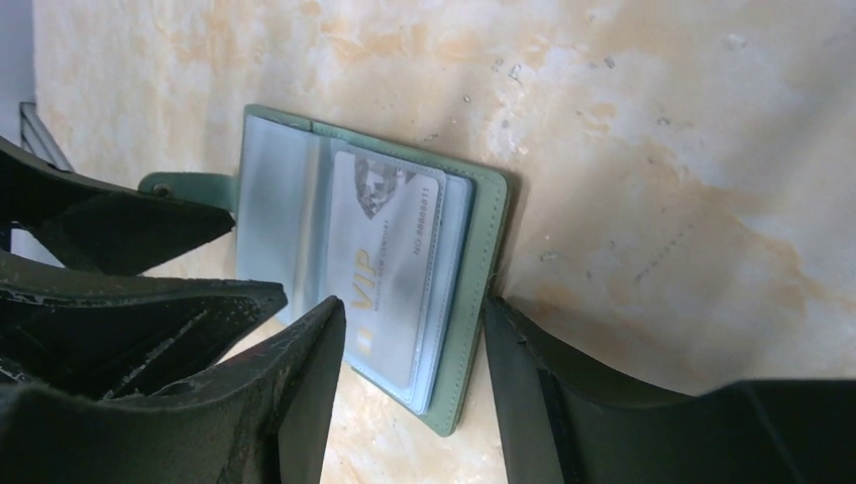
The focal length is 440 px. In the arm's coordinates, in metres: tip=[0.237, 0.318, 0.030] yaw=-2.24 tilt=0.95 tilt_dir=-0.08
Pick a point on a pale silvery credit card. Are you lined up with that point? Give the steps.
Pale silvery credit card: pixel (385, 196)
Spot straight below the gripper: (434, 298)
Error right in the picture ≈ -0.021 m
Error up in the picture ≈ 0.037 m
Picture right, in the arm's axes = (cos(yaw), sin(yaw)) = (cos(-2.24), sin(-2.24)) = (-0.620, -0.784)
Picture up, in the arm's axes = (-sin(yaw), cos(yaw)) = (0.784, -0.620)
Move = error right × picture right + error up × picture up = -0.021 × (-0.620, -0.784) + 0.037 × (0.784, -0.620) = (0.042, -0.006) m
Target = tip + move = (0.237, 0.318) + (0.042, -0.006) = (0.279, 0.312) m
Length of the move = √(0.042² + (-0.006)²) = 0.042 m
Lined up (within 0.02 m)? 0.042 ≥ 0.02, so no
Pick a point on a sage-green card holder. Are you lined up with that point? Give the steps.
Sage-green card holder: pixel (278, 204)
Spot straight below the gripper: (434, 298)
Error right in the picture ≈ -0.097 m
Error up in the picture ≈ 0.032 m
Picture right, in the arm's axes = (cos(yaw), sin(yaw)) = (cos(-2.24), sin(-2.24)) = (-0.620, -0.784)
Picture up, in the arm's axes = (-sin(yaw), cos(yaw)) = (0.784, -0.620)
Move = error right × picture right + error up × picture up = -0.097 × (-0.620, -0.784) + 0.032 × (0.784, -0.620) = (0.085, 0.056) m
Target = tip + move = (0.237, 0.318) + (0.085, 0.056) = (0.322, 0.374) m
Length of the move = √(0.085² + 0.056²) = 0.102 m
Lined up (within 0.02 m)? 0.102 ≥ 0.02, so no
